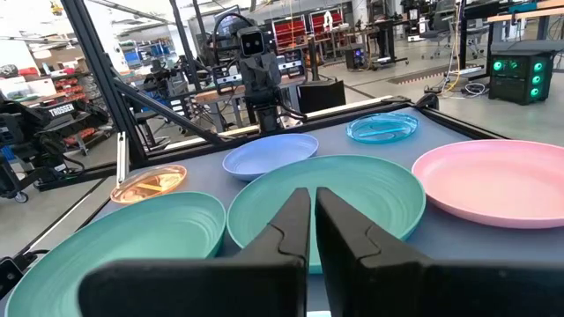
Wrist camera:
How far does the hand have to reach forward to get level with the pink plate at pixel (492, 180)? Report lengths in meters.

Roughly 0.249 meters ahead of the tips.

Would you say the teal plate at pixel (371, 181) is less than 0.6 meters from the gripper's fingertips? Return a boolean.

True

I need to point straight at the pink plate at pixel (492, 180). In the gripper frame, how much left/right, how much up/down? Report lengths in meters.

Move 0.270 meters right and 0.104 meters down.

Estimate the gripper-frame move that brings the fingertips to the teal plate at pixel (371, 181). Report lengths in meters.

You'd move 0.122 meters right, 0.126 meters down and 0.291 meters forward.

